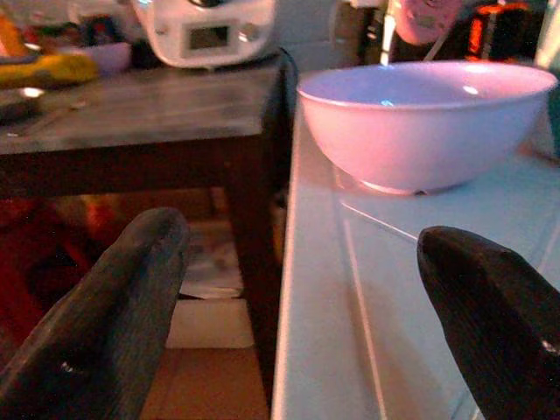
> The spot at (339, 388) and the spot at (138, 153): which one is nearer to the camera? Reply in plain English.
Checking the spot at (339, 388) against the spot at (138, 153), the one with less depth is the spot at (339, 388).
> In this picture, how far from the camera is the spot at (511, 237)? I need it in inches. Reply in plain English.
Along the camera's viewing axis, the spot at (511, 237) is 6.7 inches out.
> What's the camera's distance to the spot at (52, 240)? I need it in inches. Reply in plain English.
The distance between the lens and the spot at (52, 240) is 34.5 inches.
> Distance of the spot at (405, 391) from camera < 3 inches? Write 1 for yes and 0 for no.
0
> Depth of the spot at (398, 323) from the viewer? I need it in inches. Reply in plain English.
Along the camera's viewing axis, the spot at (398, 323) is 5.1 inches out.
